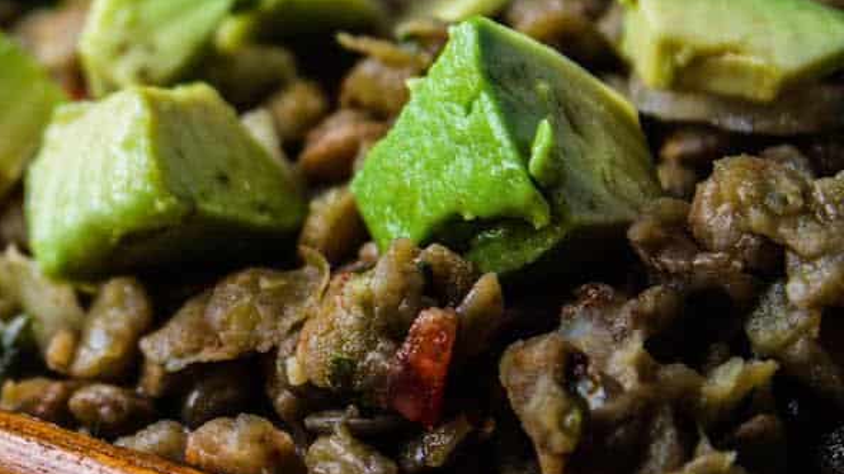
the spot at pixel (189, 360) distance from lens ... 7.3 inches.
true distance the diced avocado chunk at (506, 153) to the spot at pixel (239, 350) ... 1.0 inches.
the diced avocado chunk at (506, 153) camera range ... 7.0 inches.
